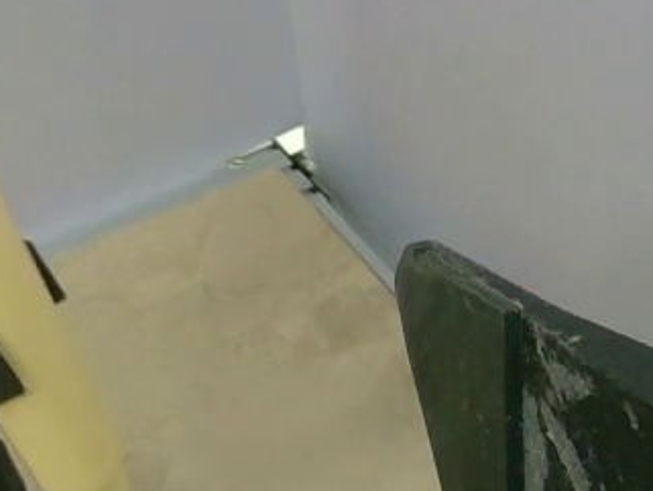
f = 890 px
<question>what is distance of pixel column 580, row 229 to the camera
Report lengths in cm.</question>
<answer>43.0</answer>
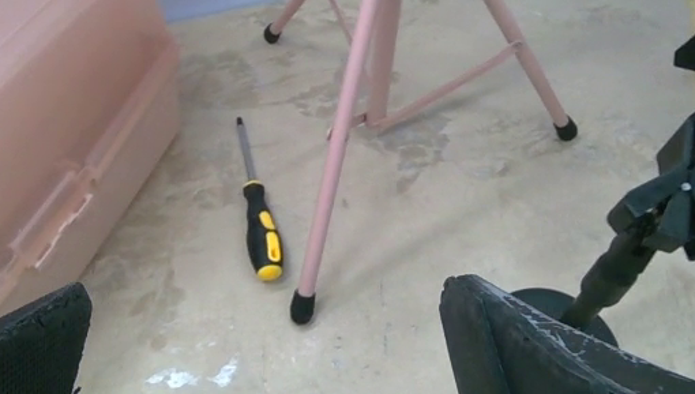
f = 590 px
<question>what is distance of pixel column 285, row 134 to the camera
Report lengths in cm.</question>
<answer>60.7</answer>
